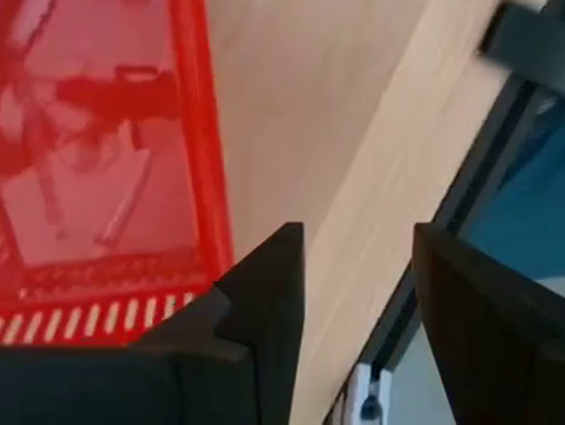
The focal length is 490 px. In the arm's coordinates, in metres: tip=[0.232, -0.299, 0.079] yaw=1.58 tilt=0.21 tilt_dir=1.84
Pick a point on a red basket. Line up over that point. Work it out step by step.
Red basket: at (30, 214)
Spot straight below the gripper: (294, 145)
Error right in the image: about -0.101 m
Error up in the image: about -0.021 m
Image right, in the arm's axes = (cos(yaw), sin(yaw)) = (cos(1.58), sin(1.58)) = (-0.009, 1.000)
Image up, in the arm's axes = (-sin(yaw), cos(yaw)) = (-1.000, -0.009)
Move = error right * image right + error up * image up = -0.101 * (-0.009, 1.000) + (-0.021) * (-1.000, -0.009) = (0.022, -0.101) m
New position = tip + move = (0.232, -0.299) + (0.022, -0.101) = (0.254, -0.400) m
Length of the move = sqrt(0.022^2 + (-0.101)^2) = 0.103 m
Already lined up (within 0.02 m)? 0.103 >= 0.02, so no
